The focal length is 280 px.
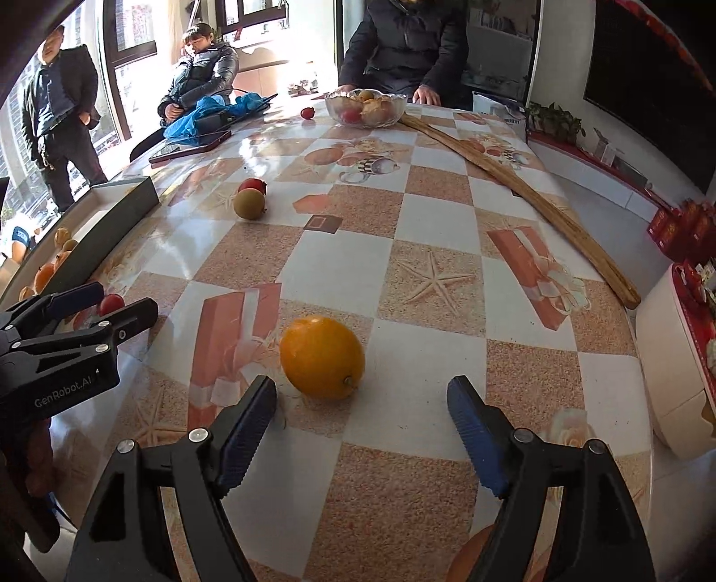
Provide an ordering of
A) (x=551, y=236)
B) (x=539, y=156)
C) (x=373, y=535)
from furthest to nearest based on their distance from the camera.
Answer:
(x=539, y=156), (x=551, y=236), (x=373, y=535)

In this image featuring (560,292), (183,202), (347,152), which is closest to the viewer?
(560,292)

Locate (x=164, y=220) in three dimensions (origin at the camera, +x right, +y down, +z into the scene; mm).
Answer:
(-193, -85, 211)

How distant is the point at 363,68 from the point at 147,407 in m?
1.337

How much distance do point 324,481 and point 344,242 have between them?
5.60 inches

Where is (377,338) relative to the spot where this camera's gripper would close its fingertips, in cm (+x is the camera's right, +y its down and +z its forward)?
(0.7, -2.0, 0.9)

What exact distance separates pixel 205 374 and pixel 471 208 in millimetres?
228

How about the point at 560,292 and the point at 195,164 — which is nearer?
the point at 560,292

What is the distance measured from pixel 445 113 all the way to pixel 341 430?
0.560 meters

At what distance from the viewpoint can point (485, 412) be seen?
0.273 feet

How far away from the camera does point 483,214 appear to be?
8.10 inches

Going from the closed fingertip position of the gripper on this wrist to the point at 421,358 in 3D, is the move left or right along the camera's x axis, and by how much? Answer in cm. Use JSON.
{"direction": "right", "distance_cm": 2.8}

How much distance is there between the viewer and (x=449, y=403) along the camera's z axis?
113 mm

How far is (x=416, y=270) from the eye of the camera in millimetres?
166

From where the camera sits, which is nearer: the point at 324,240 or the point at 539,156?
the point at 324,240

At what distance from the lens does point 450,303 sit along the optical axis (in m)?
0.151

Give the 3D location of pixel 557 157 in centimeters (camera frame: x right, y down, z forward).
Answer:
(131.1, -99.2, 129.0)

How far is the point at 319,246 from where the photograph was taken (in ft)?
0.586

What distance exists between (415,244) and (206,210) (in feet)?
0.613

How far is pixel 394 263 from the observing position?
0.169 m

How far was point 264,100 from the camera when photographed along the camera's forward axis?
43.5 cm

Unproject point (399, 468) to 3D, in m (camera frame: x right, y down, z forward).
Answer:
(0.016, 0.067, 0.099)

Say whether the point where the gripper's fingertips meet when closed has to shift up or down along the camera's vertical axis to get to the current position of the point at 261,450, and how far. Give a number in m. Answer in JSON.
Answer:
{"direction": "down", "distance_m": 0.026}

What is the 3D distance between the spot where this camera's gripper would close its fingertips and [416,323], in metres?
0.042

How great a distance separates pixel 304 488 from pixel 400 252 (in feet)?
0.475

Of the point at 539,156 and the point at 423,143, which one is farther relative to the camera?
the point at 539,156

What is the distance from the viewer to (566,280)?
0.161 meters
